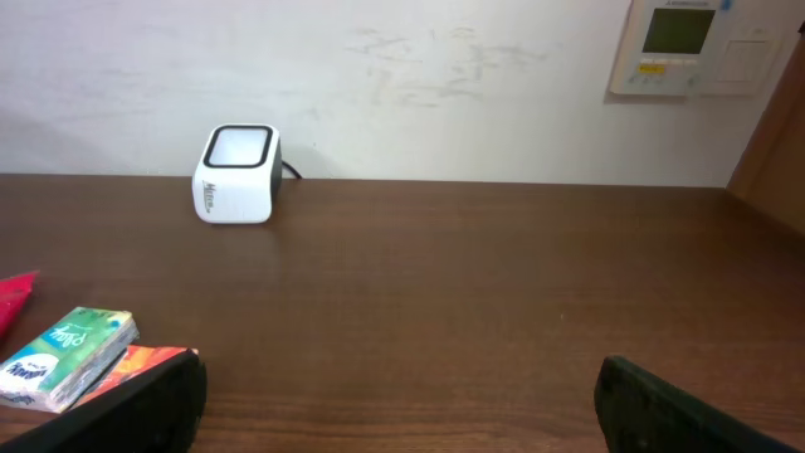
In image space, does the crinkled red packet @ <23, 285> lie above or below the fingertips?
Above.

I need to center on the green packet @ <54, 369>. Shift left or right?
Left.

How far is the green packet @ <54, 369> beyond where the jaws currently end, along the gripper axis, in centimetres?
12.7 centimetres.

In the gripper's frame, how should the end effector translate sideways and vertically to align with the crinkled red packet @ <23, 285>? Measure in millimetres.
Left 320 millimetres, down 117 millimetres.

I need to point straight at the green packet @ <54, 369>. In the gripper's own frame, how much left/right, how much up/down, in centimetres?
Left 22.5 centimetres, down 12.4 centimetres.

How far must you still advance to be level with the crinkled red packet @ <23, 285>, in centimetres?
21.6 centimetres.

